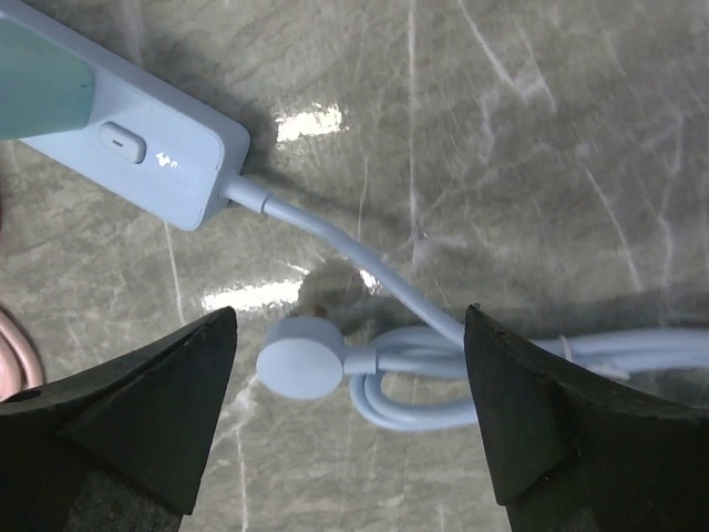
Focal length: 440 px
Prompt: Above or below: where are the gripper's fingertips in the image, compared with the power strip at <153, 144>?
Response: below

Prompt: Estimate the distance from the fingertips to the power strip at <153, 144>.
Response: 9.6 centimetres

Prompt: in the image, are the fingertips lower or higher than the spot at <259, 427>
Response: higher

